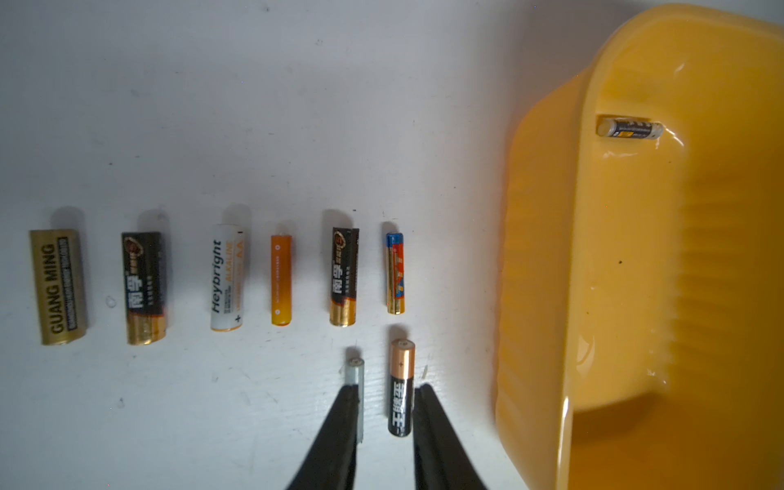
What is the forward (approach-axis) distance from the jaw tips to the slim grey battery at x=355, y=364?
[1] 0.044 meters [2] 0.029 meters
1

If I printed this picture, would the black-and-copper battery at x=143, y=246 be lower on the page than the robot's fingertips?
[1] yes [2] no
2

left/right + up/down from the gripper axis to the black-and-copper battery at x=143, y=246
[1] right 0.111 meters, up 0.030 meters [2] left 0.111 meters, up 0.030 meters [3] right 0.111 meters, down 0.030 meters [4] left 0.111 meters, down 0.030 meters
2

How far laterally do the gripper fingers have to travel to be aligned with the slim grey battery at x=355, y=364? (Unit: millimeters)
left 18 millimeters

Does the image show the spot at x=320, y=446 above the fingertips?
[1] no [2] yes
1

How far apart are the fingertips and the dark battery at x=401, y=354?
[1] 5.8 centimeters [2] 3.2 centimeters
1

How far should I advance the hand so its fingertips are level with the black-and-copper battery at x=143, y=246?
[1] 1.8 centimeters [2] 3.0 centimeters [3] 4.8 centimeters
3

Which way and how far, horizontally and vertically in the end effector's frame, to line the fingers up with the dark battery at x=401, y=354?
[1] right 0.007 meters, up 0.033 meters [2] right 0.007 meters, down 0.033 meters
2

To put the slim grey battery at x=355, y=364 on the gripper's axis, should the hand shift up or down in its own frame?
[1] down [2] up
1

